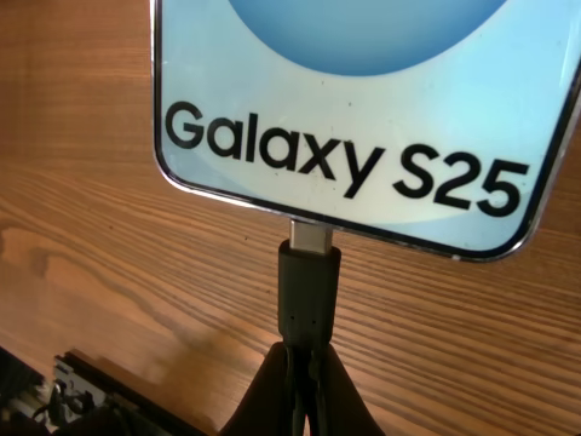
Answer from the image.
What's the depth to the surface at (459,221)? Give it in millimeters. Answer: ~63 millimetres
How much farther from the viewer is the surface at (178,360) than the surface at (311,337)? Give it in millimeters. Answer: ~337 millimetres
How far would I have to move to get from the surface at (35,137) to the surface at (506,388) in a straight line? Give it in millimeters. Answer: ~624 millimetres
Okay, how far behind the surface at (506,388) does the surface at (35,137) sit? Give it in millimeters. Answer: ~293 millimetres
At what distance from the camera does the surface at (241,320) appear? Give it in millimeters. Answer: ~377 millimetres
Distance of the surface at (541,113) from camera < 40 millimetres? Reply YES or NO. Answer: NO
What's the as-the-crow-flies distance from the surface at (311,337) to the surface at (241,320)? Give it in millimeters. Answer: ~303 millimetres
